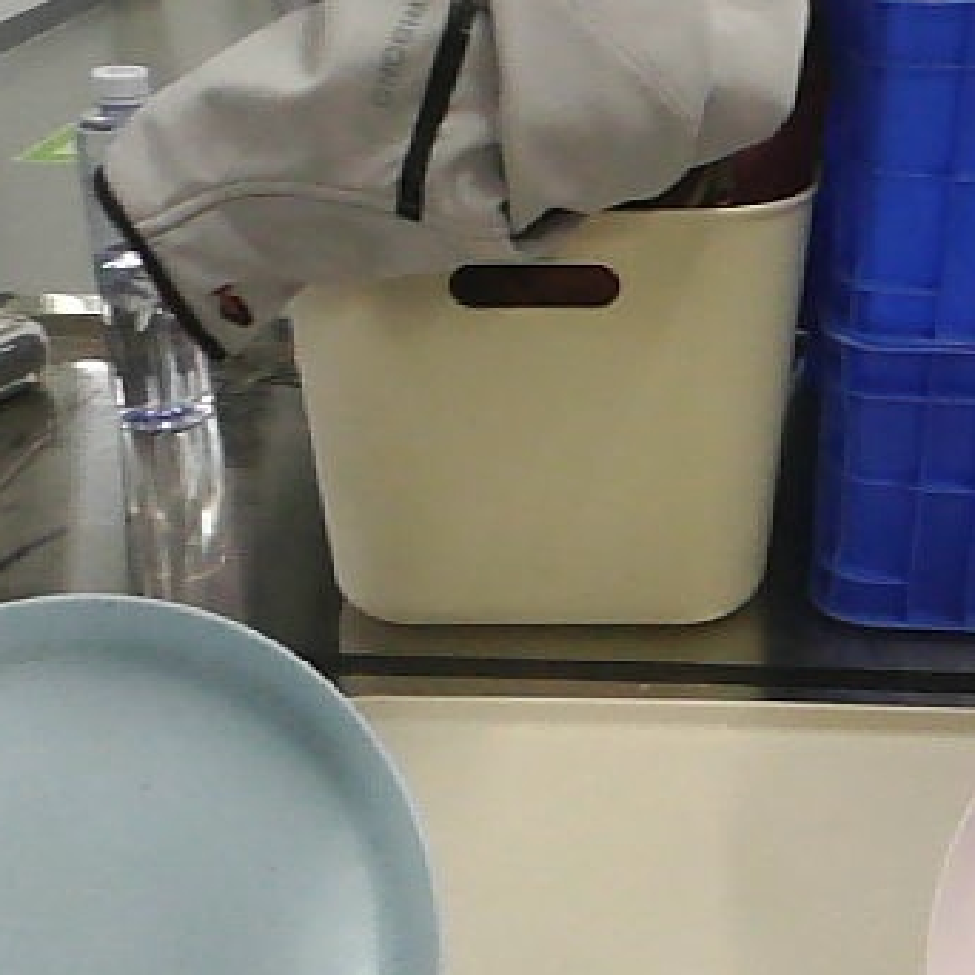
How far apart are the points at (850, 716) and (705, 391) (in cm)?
16.5
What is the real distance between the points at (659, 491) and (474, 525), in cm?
9.4
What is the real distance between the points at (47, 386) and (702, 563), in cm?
52.3
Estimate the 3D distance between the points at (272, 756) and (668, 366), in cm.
32.3
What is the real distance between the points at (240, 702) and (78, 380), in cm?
69.1
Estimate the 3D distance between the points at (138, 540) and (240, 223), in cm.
34.3
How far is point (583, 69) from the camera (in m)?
0.514
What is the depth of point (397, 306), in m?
0.642
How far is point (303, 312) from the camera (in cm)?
58.4
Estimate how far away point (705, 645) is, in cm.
72.4
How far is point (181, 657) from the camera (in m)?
0.374
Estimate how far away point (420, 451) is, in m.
0.677
